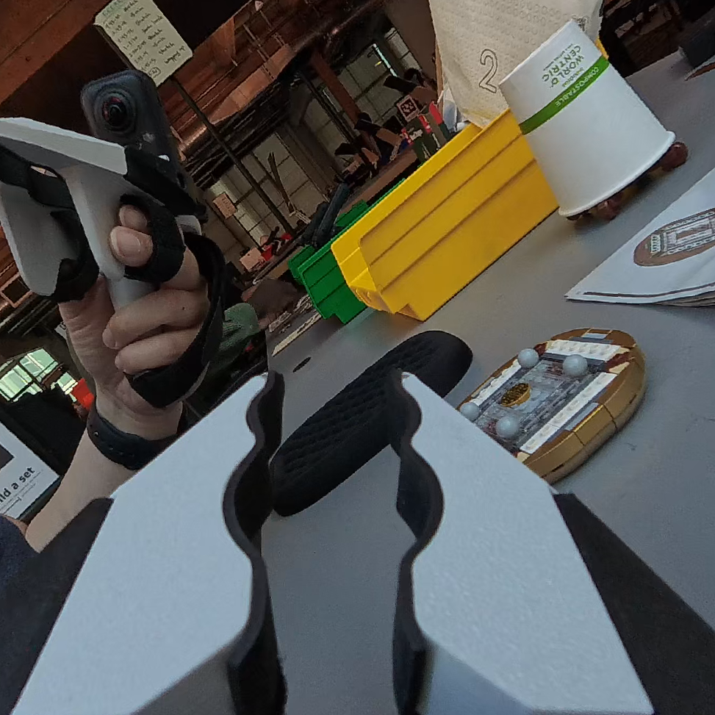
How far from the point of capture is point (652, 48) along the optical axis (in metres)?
3.741

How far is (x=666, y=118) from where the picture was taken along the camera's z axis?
1.929 feet

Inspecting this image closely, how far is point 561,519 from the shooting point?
88mm

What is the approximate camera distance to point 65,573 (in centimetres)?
7.6

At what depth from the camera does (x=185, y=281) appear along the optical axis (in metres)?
0.322

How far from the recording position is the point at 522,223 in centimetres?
58.6

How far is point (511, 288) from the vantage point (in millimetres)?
489

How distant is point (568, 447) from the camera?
0.233m
